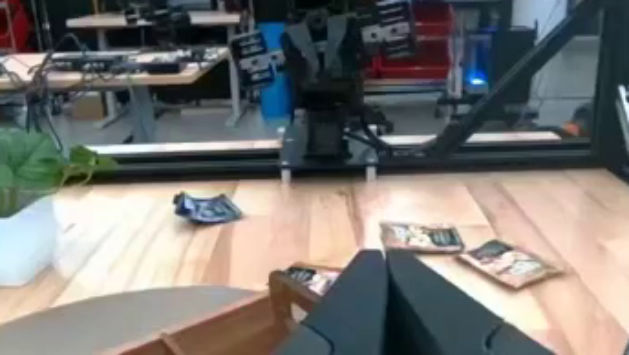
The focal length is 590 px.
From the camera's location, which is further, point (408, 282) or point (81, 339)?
point (81, 339)

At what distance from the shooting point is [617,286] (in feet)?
1.565

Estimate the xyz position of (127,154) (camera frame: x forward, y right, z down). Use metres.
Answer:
(0.832, -0.261, -0.032)

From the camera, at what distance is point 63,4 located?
4.566 m

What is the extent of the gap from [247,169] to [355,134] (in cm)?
14.7

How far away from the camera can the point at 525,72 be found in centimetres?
71.8

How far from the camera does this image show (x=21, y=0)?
14.736ft

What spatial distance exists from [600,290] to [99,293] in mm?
414

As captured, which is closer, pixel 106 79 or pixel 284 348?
pixel 284 348

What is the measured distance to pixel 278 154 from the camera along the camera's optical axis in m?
0.803

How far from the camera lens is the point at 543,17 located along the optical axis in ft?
12.926

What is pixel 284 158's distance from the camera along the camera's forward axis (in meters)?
0.765

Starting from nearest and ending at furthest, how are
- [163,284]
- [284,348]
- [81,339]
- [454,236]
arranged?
[284,348], [81,339], [163,284], [454,236]

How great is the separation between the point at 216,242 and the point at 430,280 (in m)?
0.513

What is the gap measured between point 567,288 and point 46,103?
186.8cm

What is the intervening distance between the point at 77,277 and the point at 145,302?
0.291 ft

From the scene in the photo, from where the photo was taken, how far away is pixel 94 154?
570mm

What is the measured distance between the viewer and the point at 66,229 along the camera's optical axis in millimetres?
630

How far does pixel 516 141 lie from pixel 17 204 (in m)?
0.608

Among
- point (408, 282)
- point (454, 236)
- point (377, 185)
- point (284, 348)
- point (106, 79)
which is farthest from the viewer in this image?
point (106, 79)

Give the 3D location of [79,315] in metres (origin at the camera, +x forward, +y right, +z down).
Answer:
(0.465, -0.183, 0.108)

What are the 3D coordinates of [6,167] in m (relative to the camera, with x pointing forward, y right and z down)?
(0.474, -0.244, -0.008)
